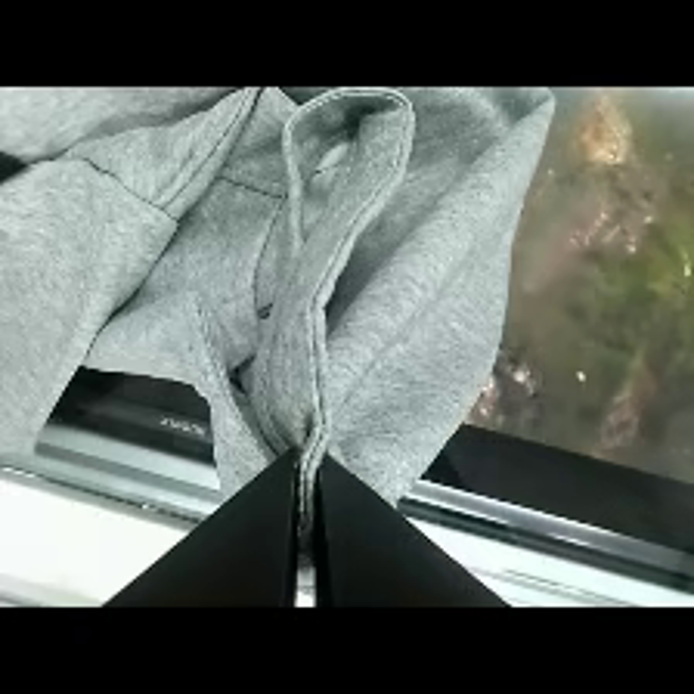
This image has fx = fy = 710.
The point at (x=605, y=122) is less than 20 centimeters from camera, true? Write 1 for yes and 0 for no.
Answer: 0
What distance is the point at (x=599, y=466) from the camera at, in cm? Round it.
Answer: I'd say 42 centimeters.
the camera and the point at (x=670, y=326) less than 20 centimeters apart? Write 1 for yes and 0 for no.
Answer: 0
Determine whether the point at (x=51, y=469) is located at a distance greater than 94 centimeters from the camera. Write 1 for yes and 0 for no.
Answer: 0
Any idea how far the point at (x=599, y=466) is from the point at (x=655, y=190), in cm? Round it.
Answer: Around 16 centimeters, point to point.
What distance is there between the point at (x=51, y=469) and the point at (x=100, y=419), in cm? Round it.
Answer: approx 4 centimeters
